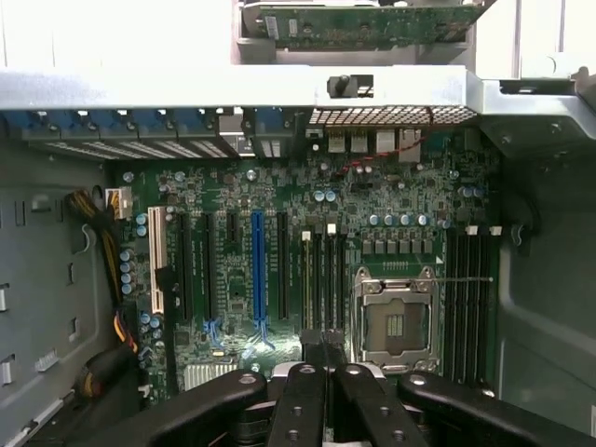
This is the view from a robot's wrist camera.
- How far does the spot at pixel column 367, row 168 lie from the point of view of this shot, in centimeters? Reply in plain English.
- The depth of the spot at pixel column 367, row 168 is 29.6 cm.
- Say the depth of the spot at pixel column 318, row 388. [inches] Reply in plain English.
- The range from the camera to the spot at pixel column 318, row 388 is 3.7 in.
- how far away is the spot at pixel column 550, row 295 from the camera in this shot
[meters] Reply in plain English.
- The distance between the lens and the spot at pixel column 550, row 295 is 0.265 m.
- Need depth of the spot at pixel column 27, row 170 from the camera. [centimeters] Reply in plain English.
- The z-distance from the camera to the spot at pixel column 27, row 170 is 20.6 cm.
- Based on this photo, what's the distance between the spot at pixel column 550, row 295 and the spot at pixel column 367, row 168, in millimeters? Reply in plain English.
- The distance from the spot at pixel column 550, row 295 to the spot at pixel column 367, row 168 is 164 mm.
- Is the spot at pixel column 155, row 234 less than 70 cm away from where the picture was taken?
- yes
